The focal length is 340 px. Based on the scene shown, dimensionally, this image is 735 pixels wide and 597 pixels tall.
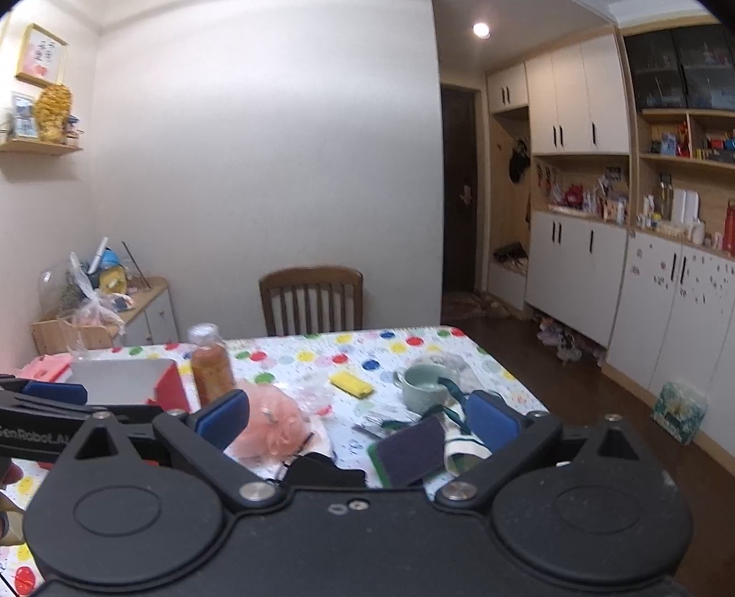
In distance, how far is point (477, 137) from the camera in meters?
2.912

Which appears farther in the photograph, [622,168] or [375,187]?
[622,168]

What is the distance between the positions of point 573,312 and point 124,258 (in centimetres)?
275.5

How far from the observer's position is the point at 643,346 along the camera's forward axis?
151.4cm

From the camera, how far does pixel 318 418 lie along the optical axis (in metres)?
0.526

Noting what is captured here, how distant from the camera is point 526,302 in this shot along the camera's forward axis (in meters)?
2.742

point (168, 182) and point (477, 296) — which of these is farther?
point (477, 296)

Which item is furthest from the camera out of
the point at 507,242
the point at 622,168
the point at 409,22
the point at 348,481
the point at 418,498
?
the point at 507,242

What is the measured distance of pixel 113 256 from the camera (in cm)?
118.9

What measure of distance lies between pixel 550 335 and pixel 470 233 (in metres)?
1.366

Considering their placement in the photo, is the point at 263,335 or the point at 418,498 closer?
the point at 418,498

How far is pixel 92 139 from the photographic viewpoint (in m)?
1.044

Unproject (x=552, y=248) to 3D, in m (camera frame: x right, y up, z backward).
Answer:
(1.457, 0.500, -2.283)

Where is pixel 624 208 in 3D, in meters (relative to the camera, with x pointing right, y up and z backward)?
(1.661, 0.663, -1.608)

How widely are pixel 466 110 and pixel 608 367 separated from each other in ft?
8.658

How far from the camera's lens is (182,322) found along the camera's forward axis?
144.4 cm

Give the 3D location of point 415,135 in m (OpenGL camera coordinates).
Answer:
(0.245, 0.801, -1.376)

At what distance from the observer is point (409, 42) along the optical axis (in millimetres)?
1204

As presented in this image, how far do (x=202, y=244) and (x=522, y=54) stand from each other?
9.120 ft

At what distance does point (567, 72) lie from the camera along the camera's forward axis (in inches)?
64.24

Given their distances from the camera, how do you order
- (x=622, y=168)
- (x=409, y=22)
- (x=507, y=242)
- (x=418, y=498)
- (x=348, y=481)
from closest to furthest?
(x=418, y=498), (x=348, y=481), (x=409, y=22), (x=622, y=168), (x=507, y=242)

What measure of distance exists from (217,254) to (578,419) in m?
1.982

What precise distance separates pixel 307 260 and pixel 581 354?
200.9 centimetres
